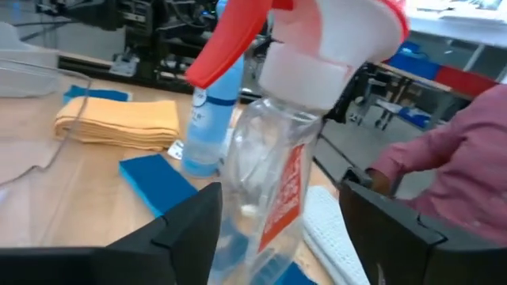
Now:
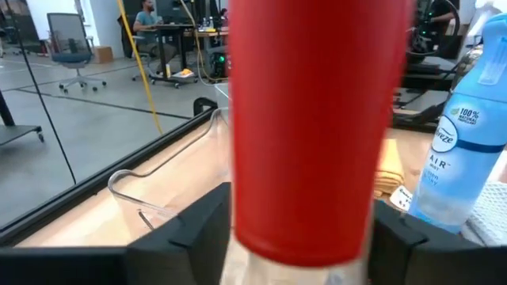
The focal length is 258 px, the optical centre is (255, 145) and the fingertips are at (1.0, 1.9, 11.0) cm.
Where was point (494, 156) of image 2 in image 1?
[230, 108]
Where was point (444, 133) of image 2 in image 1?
[198, 91]
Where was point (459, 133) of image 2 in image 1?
[208, 90]
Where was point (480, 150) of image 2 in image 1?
[221, 103]
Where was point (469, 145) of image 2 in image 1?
[214, 100]
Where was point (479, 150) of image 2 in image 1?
[221, 104]
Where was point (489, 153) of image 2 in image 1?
[227, 106]
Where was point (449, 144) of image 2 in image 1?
[202, 99]
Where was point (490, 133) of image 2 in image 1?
[226, 90]
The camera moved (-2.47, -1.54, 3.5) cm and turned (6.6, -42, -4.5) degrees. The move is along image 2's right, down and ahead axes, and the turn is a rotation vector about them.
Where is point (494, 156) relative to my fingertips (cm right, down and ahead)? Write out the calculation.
Same point in image 1: (230, 108)
Lens distortion: too large to triangulate
Depth by eye: about 25.3 cm
Right of the camera: about 23.8 cm
Down from the camera: about 1.1 cm
From the fingertips = (right, down, depth) - fingertips = (23.8, 1.1, 25.3) - (1.0, 1.9, 11.0) = (22.8, -0.8, 14.3) cm
If I closed now, would that point be between the fingertips? no
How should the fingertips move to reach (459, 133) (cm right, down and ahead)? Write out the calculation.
Same point in image 1: (208, 90)
Lens distortion: too large to triangulate
Depth by eye: about 25.6 cm
Right of the camera: about 20.6 cm
Down from the camera: about -1.2 cm
From the fingertips = (right, down, depth) - fingertips = (20.6, -1.2, 25.6) - (1.0, 1.9, 11.0) = (19.6, -3.1, 14.6) cm
If I closed now, would that point be between the fingertips? no
